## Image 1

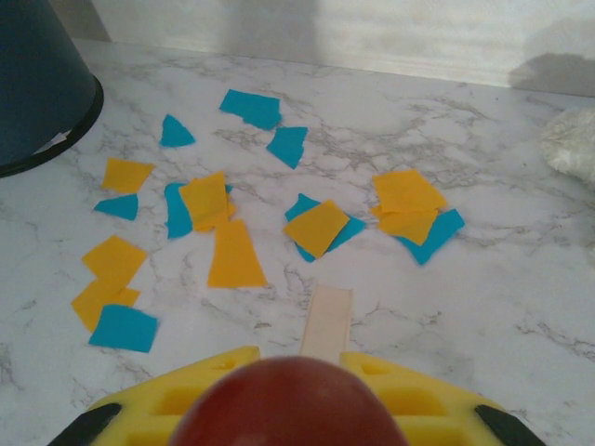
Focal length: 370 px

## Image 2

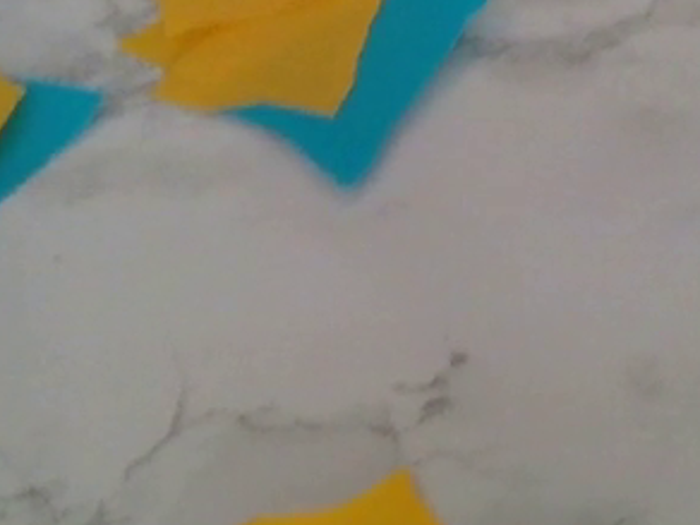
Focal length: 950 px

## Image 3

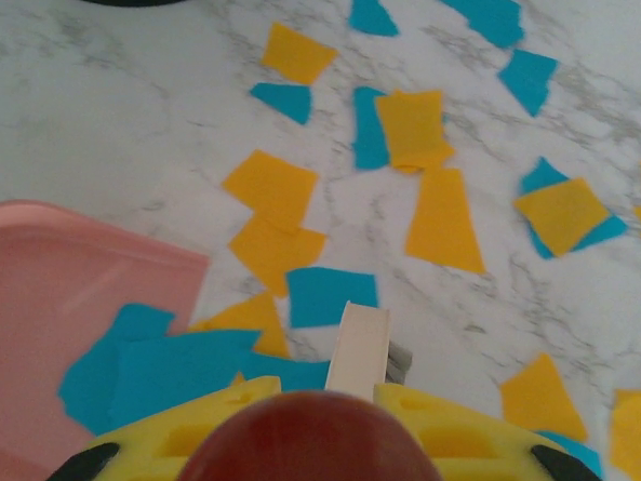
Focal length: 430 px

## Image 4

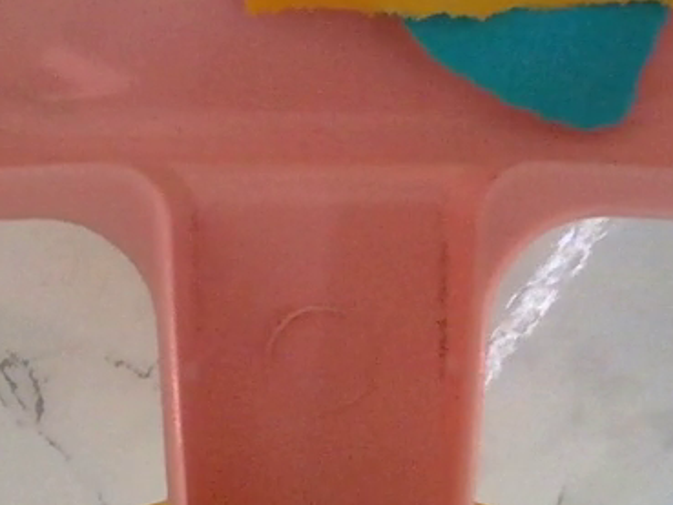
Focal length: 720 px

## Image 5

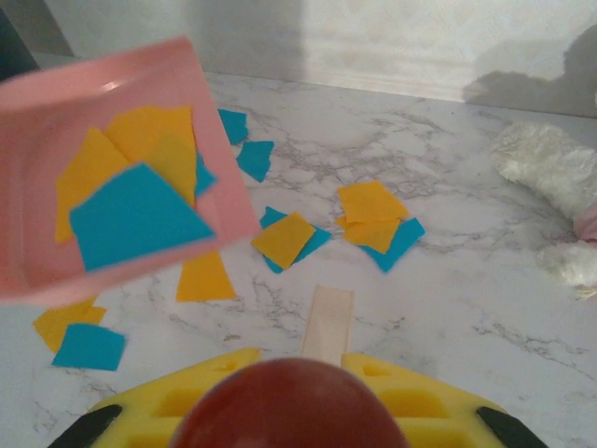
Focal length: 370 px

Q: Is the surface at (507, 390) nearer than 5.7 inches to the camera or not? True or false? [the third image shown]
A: false
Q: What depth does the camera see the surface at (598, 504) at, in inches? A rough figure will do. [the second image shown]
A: around 7 inches
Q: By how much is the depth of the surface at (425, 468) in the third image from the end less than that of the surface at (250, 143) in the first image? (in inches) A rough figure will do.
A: 15 inches
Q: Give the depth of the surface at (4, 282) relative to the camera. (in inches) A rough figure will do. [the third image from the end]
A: around 10 inches
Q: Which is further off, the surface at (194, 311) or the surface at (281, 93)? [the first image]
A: the surface at (281, 93)
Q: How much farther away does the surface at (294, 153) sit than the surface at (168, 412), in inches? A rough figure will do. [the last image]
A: around 15 inches
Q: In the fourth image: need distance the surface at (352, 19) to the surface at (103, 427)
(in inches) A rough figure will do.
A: around 3 inches
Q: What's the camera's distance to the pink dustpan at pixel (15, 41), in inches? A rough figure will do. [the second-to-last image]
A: around 4 inches
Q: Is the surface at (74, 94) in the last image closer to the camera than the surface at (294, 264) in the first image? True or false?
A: true
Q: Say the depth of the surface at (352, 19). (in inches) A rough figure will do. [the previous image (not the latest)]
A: around 4 inches
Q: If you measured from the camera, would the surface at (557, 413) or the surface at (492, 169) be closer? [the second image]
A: the surface at (557, 413)
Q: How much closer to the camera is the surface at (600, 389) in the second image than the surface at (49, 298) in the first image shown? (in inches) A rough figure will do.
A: 7 inches
